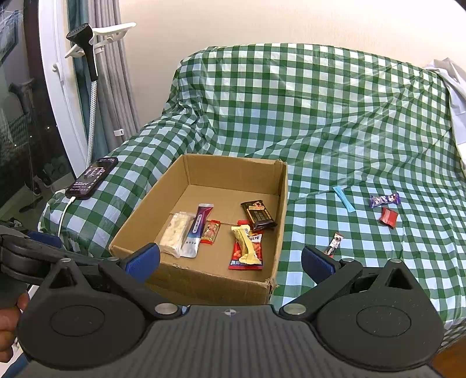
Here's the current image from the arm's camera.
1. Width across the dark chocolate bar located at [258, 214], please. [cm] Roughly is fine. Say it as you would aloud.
Five centimetres
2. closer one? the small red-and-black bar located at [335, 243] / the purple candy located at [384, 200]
The small red-and-black bar
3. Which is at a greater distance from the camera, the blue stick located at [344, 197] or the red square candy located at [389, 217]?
The blue stick
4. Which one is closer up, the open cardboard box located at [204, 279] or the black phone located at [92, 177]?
The open cardboard box
